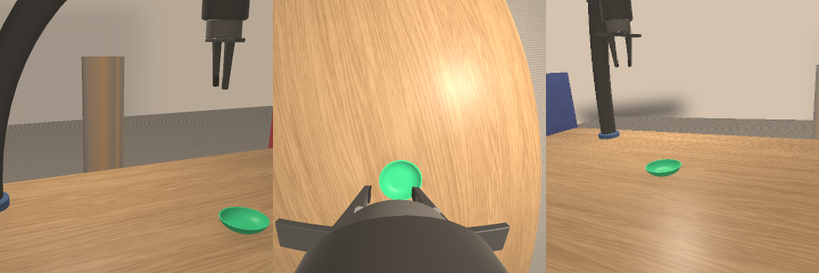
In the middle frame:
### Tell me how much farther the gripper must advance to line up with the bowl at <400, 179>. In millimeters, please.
276 millimeters.

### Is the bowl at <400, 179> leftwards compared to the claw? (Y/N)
N.

